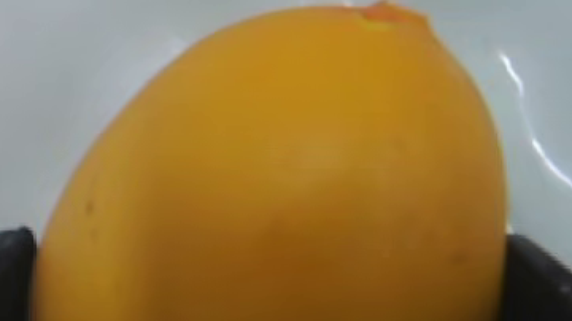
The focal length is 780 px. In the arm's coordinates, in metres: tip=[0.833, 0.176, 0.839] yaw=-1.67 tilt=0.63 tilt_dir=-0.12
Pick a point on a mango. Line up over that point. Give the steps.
Mango: at (270, 250)
Going straight down, the gripper lands at: (254, 286)
Offset right in the picture ≈ 0.001 m
Offset up in the picture ≈ 0.003 m
Picture right, in the arm's axes = (cos(yaw), sin(yaw)) = (cos(-1.67), sin(-1.67)) = (-0.099, -0.995)
Picture up, in the arm's axes = (-sin(yaw), cos(yaw)) = (0.995, -0.099)
Move = offset right × picture right + offset up × picture up = 0.001 × (-0.099, -0.995) + 0.003 × (0.995, -0.099) = (0.003, -0.001) m
New position = tip + move = (0.833, 0.176) + (0.003, -0.001) = (0.836, 0.175) m
Distance to move = √(0.003² + (-0.001)²) = 0.003 m
Lined up before the move (within 0.02 m)? 0.003 < 0.02, so yes
